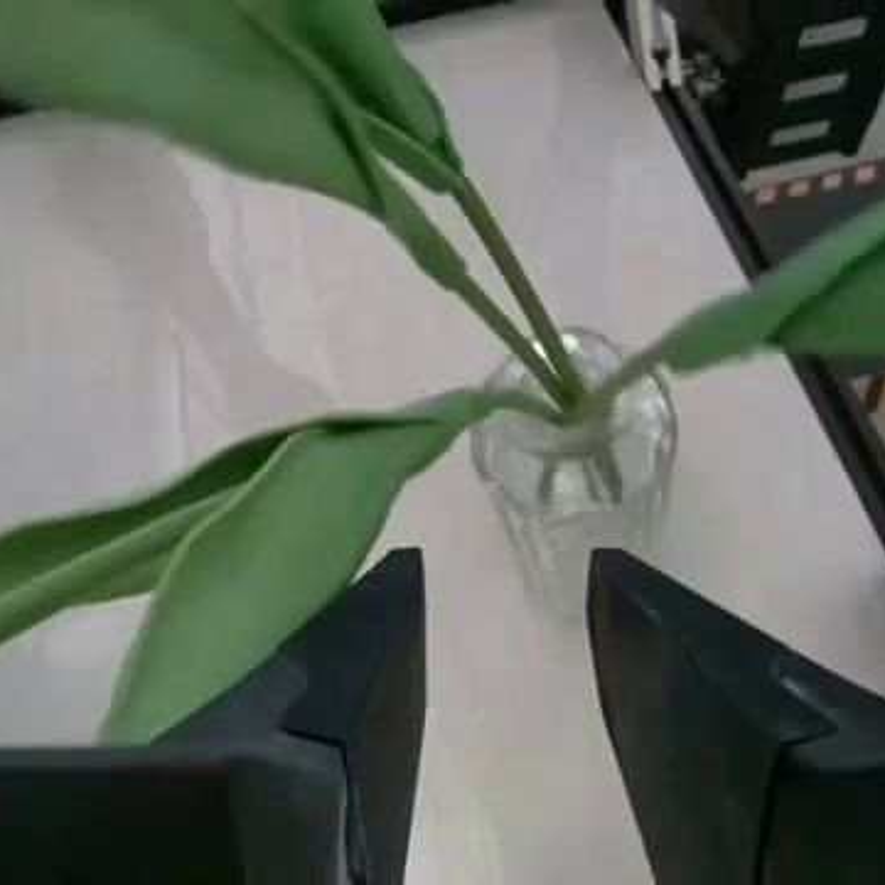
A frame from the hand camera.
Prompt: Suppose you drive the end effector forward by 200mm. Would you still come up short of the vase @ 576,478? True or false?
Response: False

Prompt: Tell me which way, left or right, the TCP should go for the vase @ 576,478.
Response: Right

